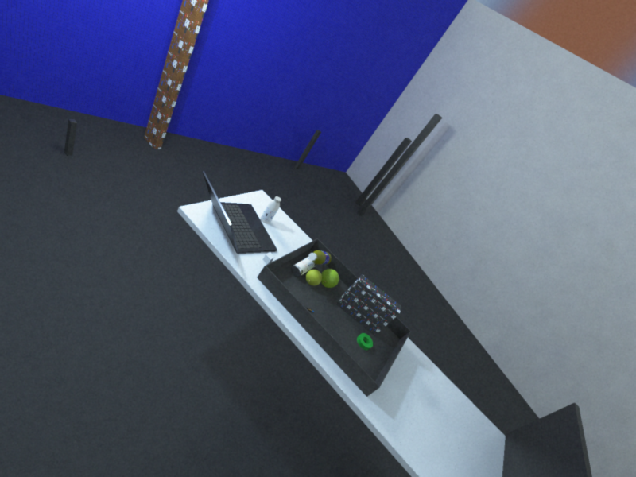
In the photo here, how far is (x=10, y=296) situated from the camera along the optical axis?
5.236ft

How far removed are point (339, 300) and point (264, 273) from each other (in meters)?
0.37

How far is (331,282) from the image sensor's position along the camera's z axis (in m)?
1.46

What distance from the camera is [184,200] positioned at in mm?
2718

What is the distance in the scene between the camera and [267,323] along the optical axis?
229.2 centimetres

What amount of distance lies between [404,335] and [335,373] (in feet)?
1.49

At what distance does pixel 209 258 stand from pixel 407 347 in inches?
60.41

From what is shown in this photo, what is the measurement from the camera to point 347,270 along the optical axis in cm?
157.1

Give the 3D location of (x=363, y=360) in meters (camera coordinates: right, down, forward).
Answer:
(0.179, 0.477, 1.311)

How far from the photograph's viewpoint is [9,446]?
125.3cm

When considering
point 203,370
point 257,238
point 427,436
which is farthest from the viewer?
point 203,370

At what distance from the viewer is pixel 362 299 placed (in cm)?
139.6

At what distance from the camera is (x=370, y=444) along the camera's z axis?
6.751 ft

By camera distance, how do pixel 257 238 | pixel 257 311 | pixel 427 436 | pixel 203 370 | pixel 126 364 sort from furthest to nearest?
pixel 257 311 > pixel 203 370 > pixel 126 364 > pixel 257 238 > pixel 427 436

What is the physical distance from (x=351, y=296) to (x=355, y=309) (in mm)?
67

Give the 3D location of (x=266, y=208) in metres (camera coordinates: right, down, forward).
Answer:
(-0.240, -0.140, 1.569)

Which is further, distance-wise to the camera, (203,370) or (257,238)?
(203,370)

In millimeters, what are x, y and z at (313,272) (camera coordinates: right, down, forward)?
(-19, 144, 1426)

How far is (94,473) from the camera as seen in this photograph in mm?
1323

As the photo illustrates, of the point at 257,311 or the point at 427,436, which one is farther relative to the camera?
the point at 257,311

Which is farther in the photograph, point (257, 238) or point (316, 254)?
point (257, 238)

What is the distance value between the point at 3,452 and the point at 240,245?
1143 millimetres

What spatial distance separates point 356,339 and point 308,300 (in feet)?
0.82
